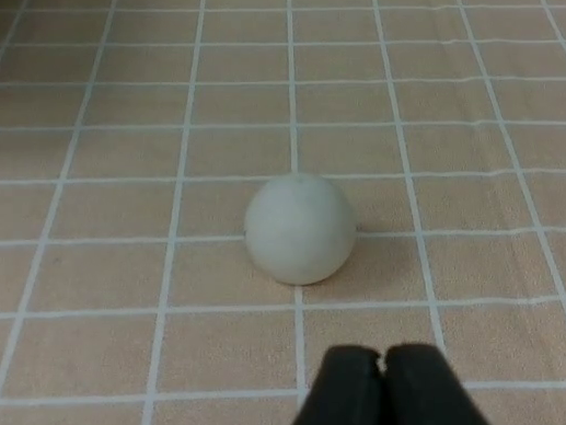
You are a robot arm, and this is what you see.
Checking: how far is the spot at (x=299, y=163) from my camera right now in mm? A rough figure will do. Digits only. 421
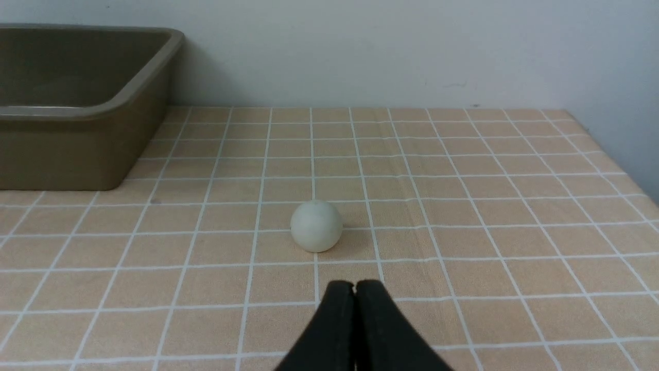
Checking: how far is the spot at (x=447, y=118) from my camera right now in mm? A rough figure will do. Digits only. 565
